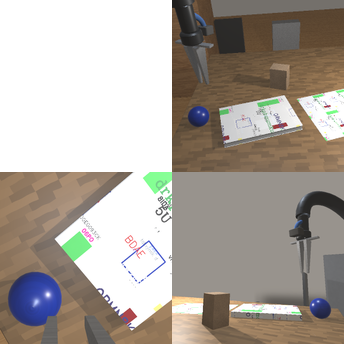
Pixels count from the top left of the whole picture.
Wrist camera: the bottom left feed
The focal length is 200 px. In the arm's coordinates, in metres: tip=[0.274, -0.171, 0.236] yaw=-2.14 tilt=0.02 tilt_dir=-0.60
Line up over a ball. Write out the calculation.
Ball: pixel (34, 298)
Where the gripper would land: (62, 273)
Offset right in the image ≈ -0.032 m
Offset up in the image ≈ -0.015 m
Image right, in the arm's axes = (cos(yaw), sin(yaw)) = (cos(-2.14), sin(-2.14)) = (-0.539, -0.842)
Image up, in the arm's axes = (-sin(yaw), cos(yaw)) = (0.842, -0.539)
Move = offset right × image right + offset up × image up = -0.032 × (-0.539, -0.842) + (-0.015) × (0.842, -0.539) = (0.005, 0.035) m
Target = tip + move = (0.274, -0.171) + (0.005, 0.035) = (0.279, -0.136) m
Length of the move = √(0.005² + 0.035²) = 0.035 m
Lined up to begin with (within 0.02 m)? 0.035 ≥ 0.02, so no
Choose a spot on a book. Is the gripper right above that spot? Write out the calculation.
Book: pixel (143, 241)
Where the gripper would land: (62, 273)
Offset right in the image ≈ 0.105 m
Offset up in the image ≈ 0.045 m
Image right, in the arm's axes = (cos(yaw), sin(yaw)) = (cos(-2.14), sin(-2.14)) = (-0.539, -0.842)
Image up, in the arm's axes = (-sin(yaw), cos(yaw)) = (0.842, -0.539)
Move = offset right × image right + offset up × image up = 0.105 × (-0.539, -0.842) + 0.045 × (0.842, -0.539) = (-0.019, -0.113) m
Target = tip + move = (0.274, -0.171) + (-0.019, -0.113) = (0.255, -0.284) m
Length of the move = √((-0.019)² + (-0.113)²) = 0.115 m
Lined up (within 0.02 m)? 0.115 ≥ 0.02, so no
